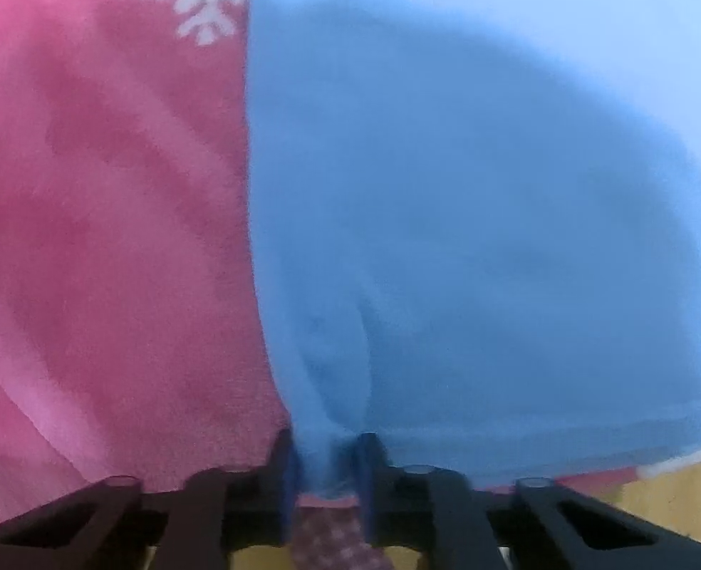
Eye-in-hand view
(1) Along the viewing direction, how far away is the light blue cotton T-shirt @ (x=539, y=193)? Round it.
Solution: 18 cm.
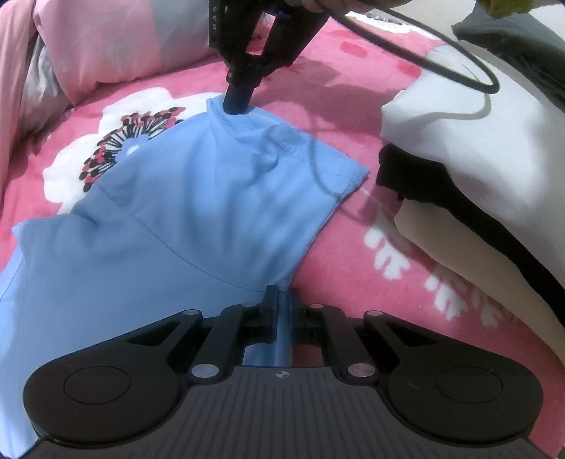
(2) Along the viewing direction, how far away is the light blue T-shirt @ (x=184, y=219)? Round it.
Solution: 18 cm.
